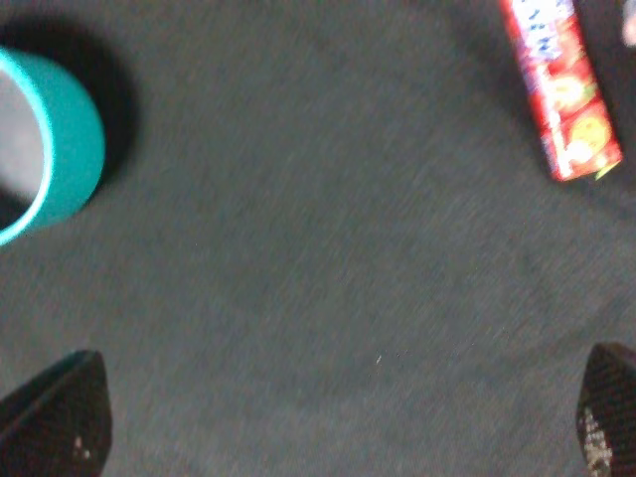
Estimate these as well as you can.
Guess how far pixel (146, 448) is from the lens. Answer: approximately 405 mm
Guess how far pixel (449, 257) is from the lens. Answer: approximately 352 mm
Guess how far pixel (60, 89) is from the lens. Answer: approximately 325 mm
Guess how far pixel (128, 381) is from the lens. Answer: approximately 398 mm
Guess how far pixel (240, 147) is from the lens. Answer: approximately 358 mm
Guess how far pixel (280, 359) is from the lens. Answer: approximately 380 mm
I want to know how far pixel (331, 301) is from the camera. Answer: approximately 368 mm
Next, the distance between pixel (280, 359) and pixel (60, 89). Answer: approximately 200 mm
